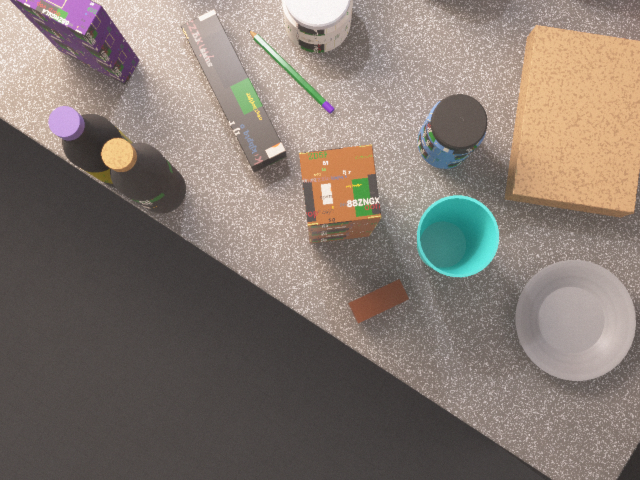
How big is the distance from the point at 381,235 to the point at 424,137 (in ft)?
0.442

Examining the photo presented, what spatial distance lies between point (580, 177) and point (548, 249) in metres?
0.097

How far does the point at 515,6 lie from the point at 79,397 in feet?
3.845

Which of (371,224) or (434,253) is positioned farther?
(434,253)

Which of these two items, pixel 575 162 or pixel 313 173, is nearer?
pixel 313 173

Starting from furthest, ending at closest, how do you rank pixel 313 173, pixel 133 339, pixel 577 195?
pixel 133 339 > pixel 577 195 > pixel 313 173

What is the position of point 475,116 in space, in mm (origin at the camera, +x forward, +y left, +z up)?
(923, -170, 135)

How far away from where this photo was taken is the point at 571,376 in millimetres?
996

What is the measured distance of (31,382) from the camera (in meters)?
1.729

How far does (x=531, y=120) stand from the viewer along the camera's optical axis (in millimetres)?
996

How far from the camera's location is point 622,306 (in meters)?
1.008

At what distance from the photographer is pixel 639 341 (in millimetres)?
1020

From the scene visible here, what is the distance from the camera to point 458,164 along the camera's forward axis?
1.022 meters

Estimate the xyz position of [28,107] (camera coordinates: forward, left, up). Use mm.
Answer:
(1043, 361, 164)

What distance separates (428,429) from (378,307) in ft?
2.640

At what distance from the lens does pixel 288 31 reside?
1025mm

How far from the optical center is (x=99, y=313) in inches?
68.57
